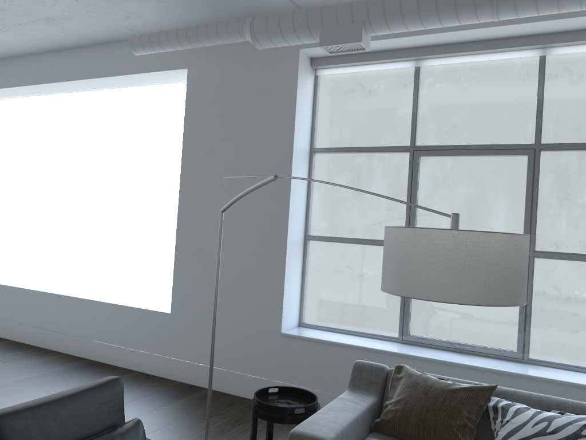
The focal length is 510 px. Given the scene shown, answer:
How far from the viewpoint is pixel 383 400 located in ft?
9.44

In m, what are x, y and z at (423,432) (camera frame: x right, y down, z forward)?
(0.65, 1.06, 2.52)

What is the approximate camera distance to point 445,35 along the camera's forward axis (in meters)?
3.73

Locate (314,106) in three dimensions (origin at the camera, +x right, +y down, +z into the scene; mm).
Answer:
(190, -1003, 4483)

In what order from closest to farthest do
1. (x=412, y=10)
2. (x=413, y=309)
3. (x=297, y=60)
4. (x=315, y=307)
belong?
(x=412, y=10)
(x=297, y=60)
(x=315, y=307)
(x=413, y=309)

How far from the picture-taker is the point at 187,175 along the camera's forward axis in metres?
4.67

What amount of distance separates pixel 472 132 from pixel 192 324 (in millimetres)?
16581

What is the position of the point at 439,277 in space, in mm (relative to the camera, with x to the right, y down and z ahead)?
(403, 156, 1393)

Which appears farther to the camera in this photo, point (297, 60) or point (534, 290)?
point (534, 290)

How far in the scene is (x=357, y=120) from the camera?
1765cm

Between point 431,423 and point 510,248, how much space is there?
57.1 inches

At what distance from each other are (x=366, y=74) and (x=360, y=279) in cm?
708

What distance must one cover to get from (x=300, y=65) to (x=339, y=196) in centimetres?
1236

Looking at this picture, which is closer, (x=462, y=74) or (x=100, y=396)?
(x=100, y=396)

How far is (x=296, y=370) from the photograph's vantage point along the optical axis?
409 cm

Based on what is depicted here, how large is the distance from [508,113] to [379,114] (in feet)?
16.7

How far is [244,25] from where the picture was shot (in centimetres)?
364

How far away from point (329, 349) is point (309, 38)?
90.7 inches

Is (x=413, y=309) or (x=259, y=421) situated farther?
(x=413, y=309)

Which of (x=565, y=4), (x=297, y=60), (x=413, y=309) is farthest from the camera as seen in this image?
(x=413, y=309)

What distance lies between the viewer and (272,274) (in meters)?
4.22

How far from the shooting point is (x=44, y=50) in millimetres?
5595

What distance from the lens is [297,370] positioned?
408 cm
